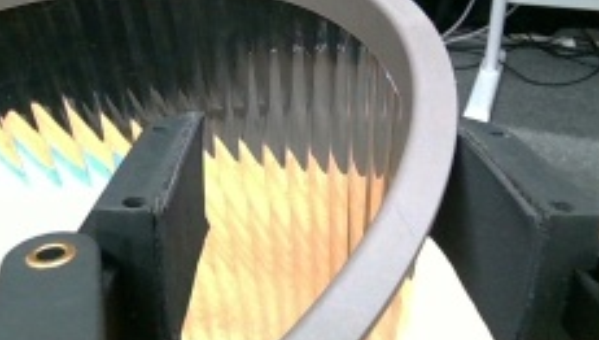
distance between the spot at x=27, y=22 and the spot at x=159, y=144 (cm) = 16
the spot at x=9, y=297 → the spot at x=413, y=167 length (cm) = 6
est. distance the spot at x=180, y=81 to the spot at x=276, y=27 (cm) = 5
